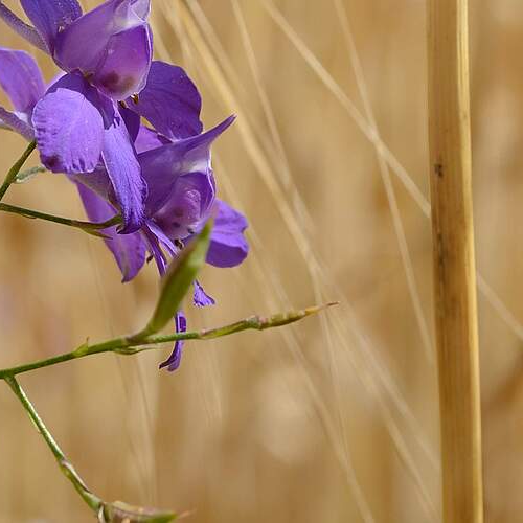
<question>dist pixel x=163, y=164 to the purple flower at x=171, y=211?</question>
<answer>0.5cm</answer>
<question>dist pixel x=70, y=37 to pixel x=168, y=200?</question>
<answer>2.2cm</answer>
<question>So how far away from us is pixel x=168, y=200 in this picture?</question>
<answer>20.0cm</answer>
<question>Depth reading at the purple flower at x=171, y=211?</question>
<answer>20.2cm</answer>
<question>What's the range from the camera to pixel x=70, y=37?</question>
<answer>20.4cm</answer>
<question>How far is pixel x=81, y=136 from me, looking through this camera?</question>
<answer>18.8cm</answer>
<question>Pixel x=163, y=164 is how far from the camera?</question>
<answer>20.0cm</answer>
